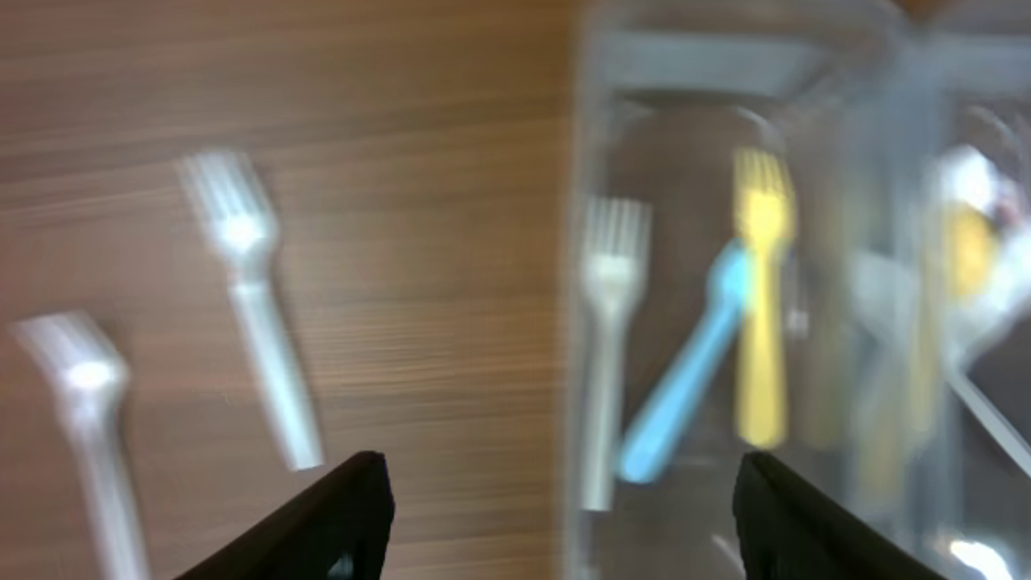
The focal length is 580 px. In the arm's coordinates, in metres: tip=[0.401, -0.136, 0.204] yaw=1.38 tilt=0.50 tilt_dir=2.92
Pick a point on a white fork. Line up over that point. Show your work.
White fork: pixel (222, 187)
Going straight down, the gripper lands at: (560, 353)
Offset right in the picture: about -0.189 m
Offset up in the picture: about 0.091 m
Picture right, in the arm's axes = (cos(yaw), sin(yaw)) = (cos(1.38), sin(1.38)) = (0.190, 0.982)
Picture up, in the arm's axes = (-sin(yaw), cos(yaw)) = (-0.982, 0.190)
Move = offset right * picture right + offset up * picture up = -0.189 * (0.190, 0.982) + 0.091 * (-0.982, 0.190) = (-0.125, -0.168) m
New position = tip + move = (0.401, -0.136) + (-0.125, -0.168) = (0.276, -0.304) m
Length of the move = sqrt((-0.125)^2 + (-0.168)^2) = 0.209 m
Lined up before the move (within 0.02 m)? 0.209 >= 0.02, so no
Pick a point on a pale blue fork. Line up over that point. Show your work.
Pale blue fork: pixel (664, 415)
Going straight down, the gripper lands at: (560, 353)
Offset right in the picture: about 0.058 m
Offset up in the picture: about -0.035 m
Picture right, in the arm's axes = (cos(yaw), sin(yaw)) = (cos(1.38), sin(1.38)) = (0.190, 0.982)
Picture up, in the arm's axes = (-sin(yaw), cos(yaw)) = (-0.982, 0.190)
Move = offset right * picture right + offset up * picture up = 0.058 * (0.190, 0.982) + (-0.035) * (-0.982, 0.190) = (0.045, 0.050) m
New position = tip + move = (0.401, -0.136) + (0.045, 0.050) = (0.446, -0.086) m
Length of the move = sqrt(0.045^2 + 0.050^2) = 0.067 m
Lined up before the move (within 0.02 m)? 0.067 >= 0.02, so no
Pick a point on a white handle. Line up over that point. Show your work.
White handle: pixel (267, 337)
Going straight down, the gripper lands at: (560, 353)
Offset right in the picture: about -0.161 m
Offset up in the picture: about 0.008 m
Picture right, in the arm's axes = (cos(yaw), sin(yaw)) = (cos(1.38), sin(1.38)) = (0.190, 0.982)
Picture up, in the arm's axes = (-sin(yaw), cos(yaw)) = (-0.982, 0.190)
Move = offset right * picture right + offset up * picture up = -0.161 * (0.190, 0.982) + 0.008 * (-0.982, 0.190) = (-0.038, -0.157) m
New position = tip + move = (0.401, -0.136) + (-0.038, -0.157) = (0.363, -0.293) m
Length of the move = sqrt((-0.038)^2 + (-0.157)^2) = 0.162 m
Lined up before the move (within 0.02 m)? 0.162 >= 0.02, so no
